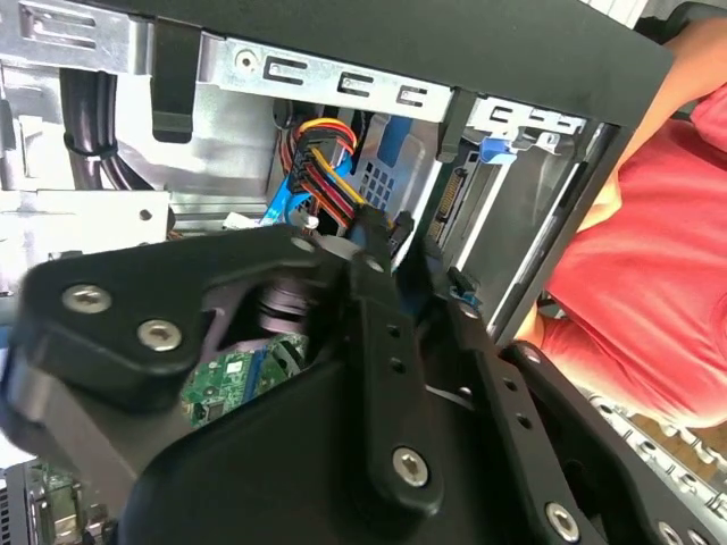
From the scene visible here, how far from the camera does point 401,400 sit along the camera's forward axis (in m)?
0.074

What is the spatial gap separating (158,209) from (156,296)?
55mm

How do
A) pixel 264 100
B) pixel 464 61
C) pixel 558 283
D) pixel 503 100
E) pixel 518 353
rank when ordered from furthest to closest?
pixel 558 283 > pixel 264 100 > pixel 503 100 > pixel 464 61 > pixel 518 353

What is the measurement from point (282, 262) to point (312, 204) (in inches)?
6.76

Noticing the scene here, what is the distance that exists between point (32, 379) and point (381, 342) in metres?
0.056

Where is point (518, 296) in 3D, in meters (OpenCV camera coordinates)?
(0.093, 0.016, 0.267)

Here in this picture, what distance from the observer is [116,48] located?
91mm

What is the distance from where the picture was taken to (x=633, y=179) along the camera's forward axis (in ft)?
2.255

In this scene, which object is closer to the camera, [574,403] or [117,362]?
[117,362]

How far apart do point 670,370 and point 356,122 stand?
696 mm

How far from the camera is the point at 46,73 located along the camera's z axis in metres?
0.174

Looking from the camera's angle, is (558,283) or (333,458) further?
(558,283)

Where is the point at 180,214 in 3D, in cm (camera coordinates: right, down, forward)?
(-12.3, -3.8, 30.5)

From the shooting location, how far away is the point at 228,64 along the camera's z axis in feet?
0.341

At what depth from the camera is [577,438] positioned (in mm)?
96

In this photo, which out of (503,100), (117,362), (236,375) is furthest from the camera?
(236,375)

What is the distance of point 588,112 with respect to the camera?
0.634ft

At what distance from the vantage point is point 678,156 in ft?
2.114

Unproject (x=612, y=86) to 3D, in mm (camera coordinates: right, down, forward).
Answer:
(109, -79, 193)

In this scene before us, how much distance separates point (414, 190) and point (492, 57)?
0.073 meters

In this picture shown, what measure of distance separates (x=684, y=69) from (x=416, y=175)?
54.8 centimetres

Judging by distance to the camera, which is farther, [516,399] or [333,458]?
[516,399]

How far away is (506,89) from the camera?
15.7 cm
